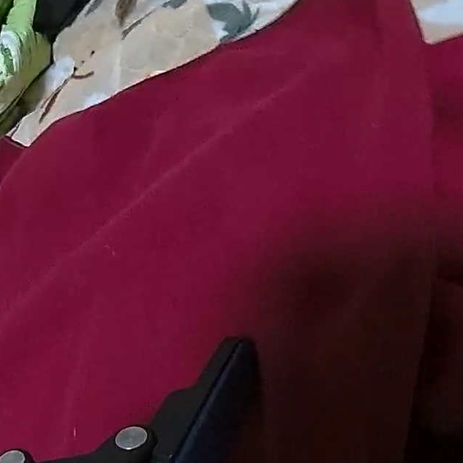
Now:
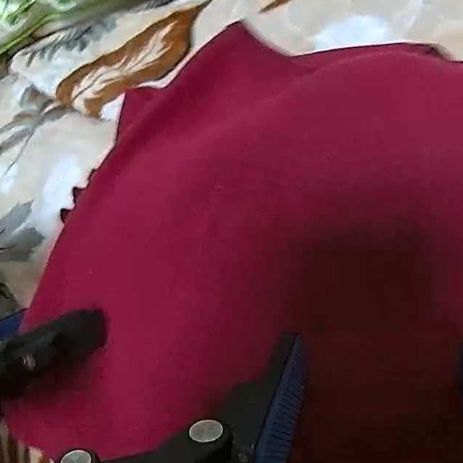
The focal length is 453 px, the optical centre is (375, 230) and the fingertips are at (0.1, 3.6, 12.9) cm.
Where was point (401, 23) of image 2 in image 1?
[113, 88]
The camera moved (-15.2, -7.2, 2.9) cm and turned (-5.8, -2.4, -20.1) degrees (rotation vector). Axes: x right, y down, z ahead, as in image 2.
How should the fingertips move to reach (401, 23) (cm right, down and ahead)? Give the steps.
In image 1: (113, 88)
Lens distortion: too large to triangulate
Estimated depth ≈ 25.7 cm
Right of the camera ≈ 1.6 cm
Down from the camera ≈ -12.7 cm
From the fingertips = (right, down, depth) - fingertips = (1.6, -12.7, 25.7) - (0.1, 3.6, 12.9) = (1.5, -16.3, 12.8) cm
Between the fingers? no
